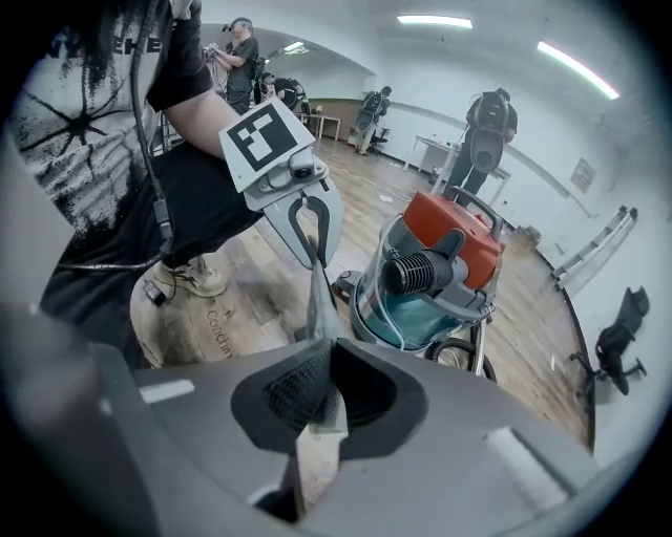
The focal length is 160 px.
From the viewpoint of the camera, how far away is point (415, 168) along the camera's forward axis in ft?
10.893

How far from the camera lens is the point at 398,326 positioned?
36.3 cm

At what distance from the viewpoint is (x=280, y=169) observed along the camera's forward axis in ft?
0.529

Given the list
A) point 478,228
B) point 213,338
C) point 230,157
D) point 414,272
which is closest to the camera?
point 230,157

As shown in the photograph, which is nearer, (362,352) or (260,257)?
(362,352)

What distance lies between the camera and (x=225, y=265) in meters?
0.599

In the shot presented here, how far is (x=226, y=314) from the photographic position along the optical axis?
47.1 centimetres

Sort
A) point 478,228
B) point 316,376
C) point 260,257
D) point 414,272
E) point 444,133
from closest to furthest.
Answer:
point 316,376 < point 414,272 < point 478,228 < point 260,257 < point 444,133

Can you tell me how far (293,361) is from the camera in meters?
0.070

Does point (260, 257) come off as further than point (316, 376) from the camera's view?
Yes

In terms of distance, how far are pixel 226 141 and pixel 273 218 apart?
10.6 cm

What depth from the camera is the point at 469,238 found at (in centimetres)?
20.1

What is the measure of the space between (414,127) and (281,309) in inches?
181.94

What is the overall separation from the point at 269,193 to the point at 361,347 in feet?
0.624

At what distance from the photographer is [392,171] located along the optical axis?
104.55 inches

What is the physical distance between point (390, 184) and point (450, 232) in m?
2.176

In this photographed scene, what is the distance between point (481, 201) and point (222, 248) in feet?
3.078

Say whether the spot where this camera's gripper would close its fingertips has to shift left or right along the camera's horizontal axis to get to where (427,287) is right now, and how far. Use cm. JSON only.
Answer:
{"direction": "right", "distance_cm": 13.4}

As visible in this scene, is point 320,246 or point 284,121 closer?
point 284,121

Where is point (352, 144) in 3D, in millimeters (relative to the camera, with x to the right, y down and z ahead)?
(419, -3408, 3947)

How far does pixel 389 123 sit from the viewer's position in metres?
3.194

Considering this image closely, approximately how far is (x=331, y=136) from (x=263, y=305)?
558.9cm

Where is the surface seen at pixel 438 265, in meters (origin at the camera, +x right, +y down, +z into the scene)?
(0.142, 0.005, 0.202)

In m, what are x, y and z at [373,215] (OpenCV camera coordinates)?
(0.286, -0.376, 1.231)

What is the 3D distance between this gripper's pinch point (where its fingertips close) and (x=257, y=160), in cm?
17.8

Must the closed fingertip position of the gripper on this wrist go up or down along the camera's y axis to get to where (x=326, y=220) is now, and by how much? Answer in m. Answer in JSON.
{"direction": "up", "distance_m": 0.109}

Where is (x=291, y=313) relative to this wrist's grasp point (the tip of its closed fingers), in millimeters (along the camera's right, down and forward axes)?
(-157, 127, 428)
